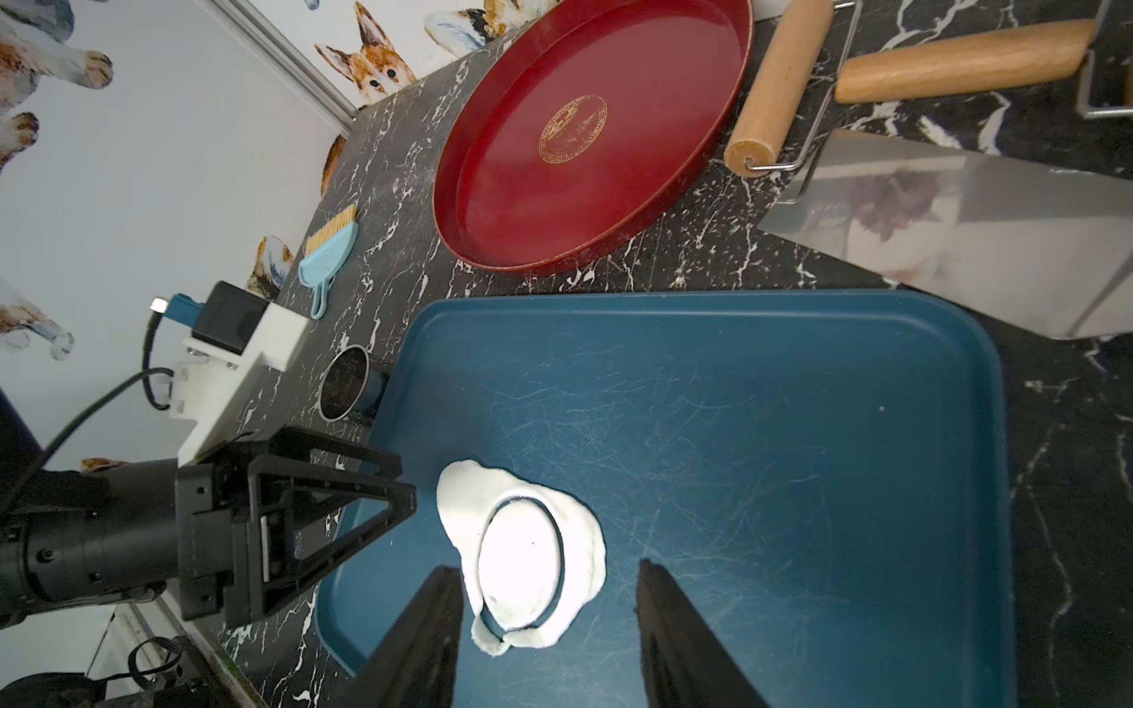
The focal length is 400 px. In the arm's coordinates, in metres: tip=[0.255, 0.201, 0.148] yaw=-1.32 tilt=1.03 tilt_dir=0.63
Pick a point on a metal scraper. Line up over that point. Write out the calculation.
Metal scraper: pixel (1005, 234)
Where the gripper would land: (686, 578)
Offset right in the image ≈ 0.159 m
Offset up in the image ≈ 0.133 m
Image right, in the arm's axes = (cos(yaw), sin(yaw)) = (cos(-1.32), sin(-1.32)) = (0.248, -0.969)
Image up, in the arm's axes = (-sin(yaw), cos(yaw)) = (0.969, 0.248)
Move = offset right × image right + offset up × image up = 0.159 × (0.248, -0.969) + 0.133 × (0.969, 0.248) = (0.168, -0.121) m
Target = tip + move = (0.255, 0.201) + (0.168, -0.121) = (0.423, 0.080) m
Distance to move = √(0.168² + (-0.121)²) = 0.207 m
Lined up to begin with (within 0.02 m)? 0.207 ≥ 0.02, so no
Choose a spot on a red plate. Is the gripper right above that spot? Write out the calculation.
Red plate: pixel (588, 131)
Where the gripper would land: (686, 578)
Offset right in the image ≈ -0.040 m
Offset up in the image ≈ 0.332 m
Image right, in the arm's axes = (cos(yaw), sin(yaw)) = (cos(-1.32), sin(-1.32)) = (0.248, -0.969)
Image up, in the arm's axes = (-sin(yaw), cos(yaw)) = (0.969, 0.248)
Move = offset right × image right + offset up × image up = -0.040 × (0.248, -0.969) + 0.332 × (0.969, 0.248) = (0.312, 0.121) m
Target = tip + move = (0.255, 0.201) + (0.312, 0.121) = (0.567, 0.322) m
Distance to move = √(0.312² + 0.121²) = 0.335 m
Lined up (within 0.02 m)? 0.335 ≥ 0.02, so no
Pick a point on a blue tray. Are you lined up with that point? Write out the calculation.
Blue tray: pixel (773, 436)
Where the gripper would land: (686, 578)
Offset right in the image ≈ 0.050 m
Offset up in the image ≈ 0.059 m
Image right, in the arm's axes = (cos(yaw), sin(yaw)) = (cos(-1.32), sin(-1.32)) = (0.248, -0.969)
Image up, in the arm's axes = (-sin(yaw), cos(yaw)) = (0.969, 0.248)
Move = offset right × image right + offset up × image up = 0.050 × (0.248, -0.969) + 0.059 × (0.969, 0.248) = (0.070, -0.034) m
Target = tip + move = (0.255, 0.201) + (0.070, -0.034) = (0.325, 0.167) m
Distance to move = √(0.070² + (-0.034)²) = 0.078 m
Lined up (within 0.02 m)? 0.078 ≥ 0.02, so no
